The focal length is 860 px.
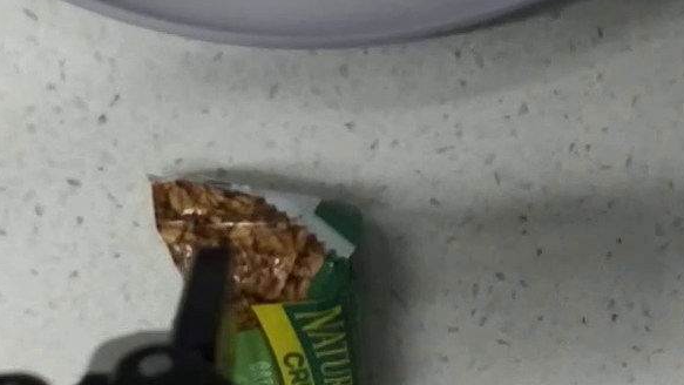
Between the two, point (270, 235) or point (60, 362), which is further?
point (60, 362)

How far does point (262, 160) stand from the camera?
0.224 metres

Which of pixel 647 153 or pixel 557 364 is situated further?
pixel 557 364

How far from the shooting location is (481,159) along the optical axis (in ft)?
0.742

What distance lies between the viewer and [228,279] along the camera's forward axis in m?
0.142

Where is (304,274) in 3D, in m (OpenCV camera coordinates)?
(-0.010, 0.020, 0.214)

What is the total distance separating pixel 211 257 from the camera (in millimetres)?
148

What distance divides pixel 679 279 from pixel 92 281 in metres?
0.164

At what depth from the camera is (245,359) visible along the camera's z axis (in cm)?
22.3

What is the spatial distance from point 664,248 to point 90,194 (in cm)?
15.7

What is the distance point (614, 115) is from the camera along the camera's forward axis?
223mm

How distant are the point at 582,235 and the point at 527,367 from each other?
4.5 centimetres

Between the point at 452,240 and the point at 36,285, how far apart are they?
0.116 meters

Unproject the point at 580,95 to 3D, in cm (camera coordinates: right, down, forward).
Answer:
(6.0, -2.5, 22.0)

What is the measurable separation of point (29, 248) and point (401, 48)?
11.4 cm

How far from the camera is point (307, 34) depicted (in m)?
0.195

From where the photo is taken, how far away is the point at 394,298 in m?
0.243

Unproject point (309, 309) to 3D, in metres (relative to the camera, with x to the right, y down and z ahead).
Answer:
(-0.008, 0.029, 0.216)

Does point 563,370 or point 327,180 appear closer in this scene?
point 327,180

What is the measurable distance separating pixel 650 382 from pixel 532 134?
0.090m

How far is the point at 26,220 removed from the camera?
0.228m
